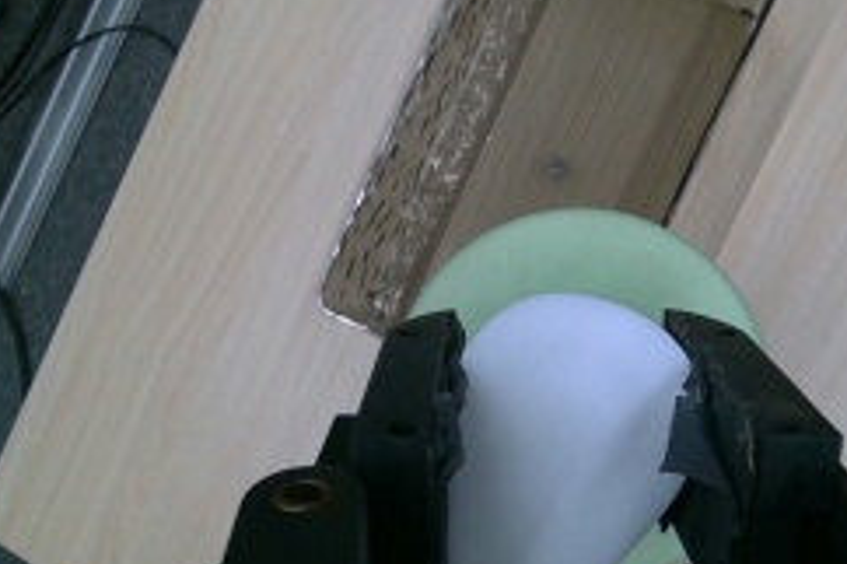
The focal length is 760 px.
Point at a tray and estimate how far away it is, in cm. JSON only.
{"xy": [589, 47], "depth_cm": 45.9}
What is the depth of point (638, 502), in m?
0.097
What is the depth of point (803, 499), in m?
0.077
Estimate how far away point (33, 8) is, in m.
1.239
